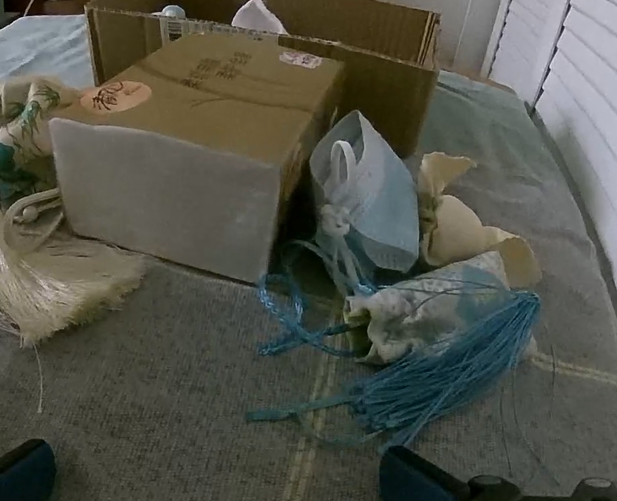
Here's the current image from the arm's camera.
(1) depth of the blue tassel seen at (433,369)
In inches, please. Return JSON.
Solution: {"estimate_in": 6.6}
(2) Point (393,138) — depth? In inches, please. Return JSON.
Solution: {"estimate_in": 11.9}
(3) Of point (281,7) and the cream pouch seen at (460,220), which sits deeper in the scene? Return JSON.
Solution: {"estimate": "point (281,7)"}
(4) Does point (375,386) appear deeper in the image than point (120,477)? Return JSON.
Solution: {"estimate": true}
